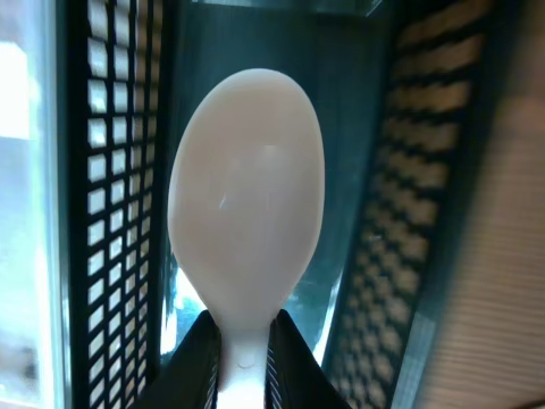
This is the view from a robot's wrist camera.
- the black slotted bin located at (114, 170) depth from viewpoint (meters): 0.138
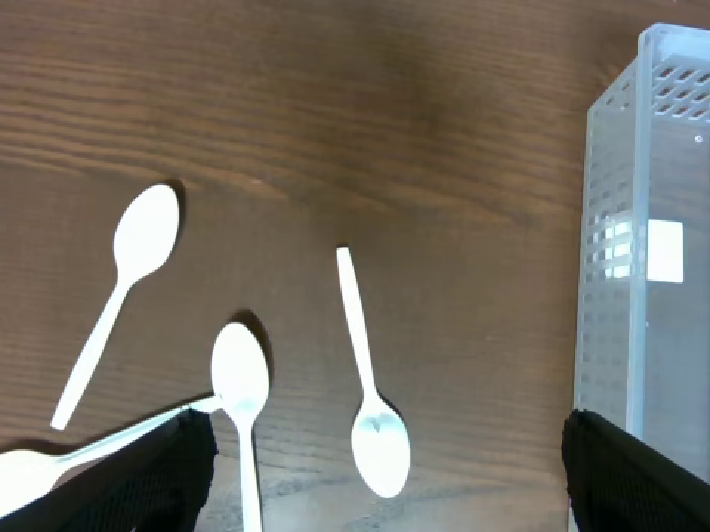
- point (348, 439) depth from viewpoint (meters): 0.320
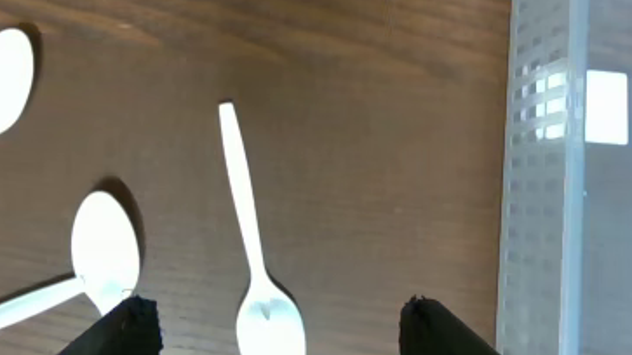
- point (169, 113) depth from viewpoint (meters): 0.322
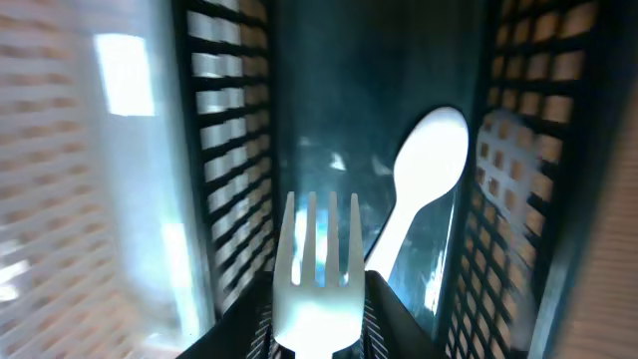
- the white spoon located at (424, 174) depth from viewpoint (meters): 0.171
